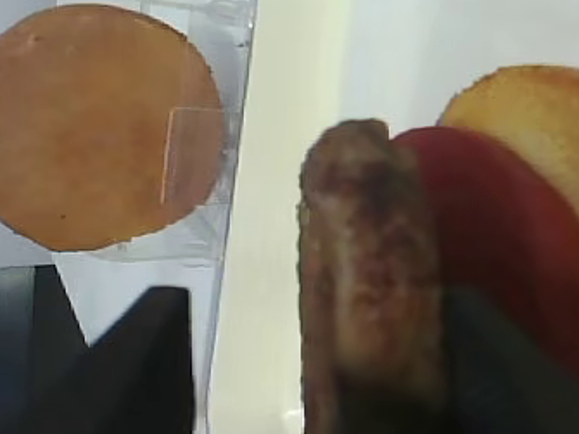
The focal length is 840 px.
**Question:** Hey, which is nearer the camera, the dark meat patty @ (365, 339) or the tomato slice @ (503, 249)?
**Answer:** dark meat patty

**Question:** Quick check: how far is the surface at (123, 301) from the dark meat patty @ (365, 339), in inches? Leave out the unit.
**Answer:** 16.5

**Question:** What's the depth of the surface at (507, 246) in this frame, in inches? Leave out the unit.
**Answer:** 5.5

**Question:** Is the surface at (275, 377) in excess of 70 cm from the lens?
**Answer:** Nope

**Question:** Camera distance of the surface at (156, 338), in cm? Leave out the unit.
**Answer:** 10.1

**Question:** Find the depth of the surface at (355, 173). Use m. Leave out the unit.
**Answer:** 0.114

